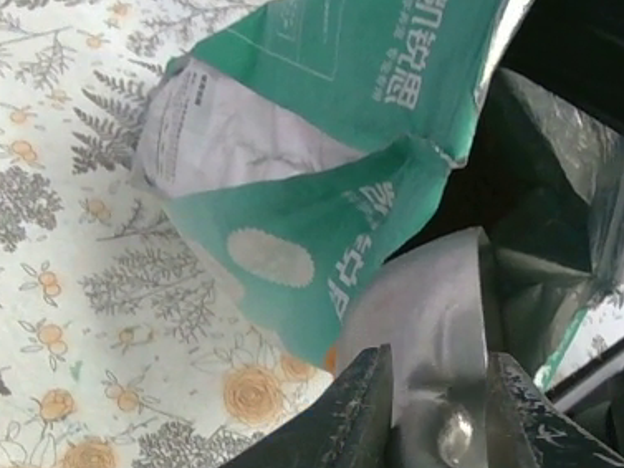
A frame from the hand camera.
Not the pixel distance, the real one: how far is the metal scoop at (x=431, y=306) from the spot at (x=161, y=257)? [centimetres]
36.5 cm.
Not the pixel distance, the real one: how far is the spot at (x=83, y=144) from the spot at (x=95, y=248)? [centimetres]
8.1 cm.
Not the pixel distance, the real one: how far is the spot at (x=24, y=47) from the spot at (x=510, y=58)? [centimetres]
42.8 cm.
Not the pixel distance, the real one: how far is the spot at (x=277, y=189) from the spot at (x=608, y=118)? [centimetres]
12.4 cm.
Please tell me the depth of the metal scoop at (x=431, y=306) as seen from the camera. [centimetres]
17.0 cm.
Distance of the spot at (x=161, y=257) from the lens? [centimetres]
51.2 cm.
